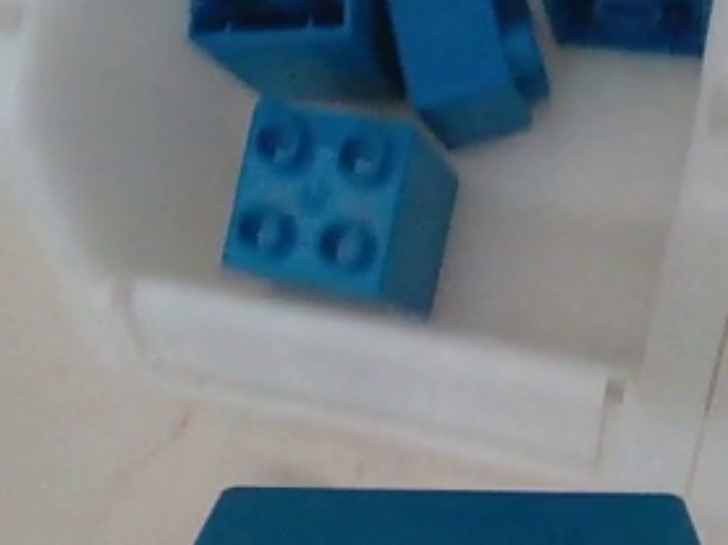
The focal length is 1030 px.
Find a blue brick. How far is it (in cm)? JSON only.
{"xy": [341, 195], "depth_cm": 18.6}
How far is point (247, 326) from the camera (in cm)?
18.5
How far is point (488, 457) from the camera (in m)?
0.187
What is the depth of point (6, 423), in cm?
24.5
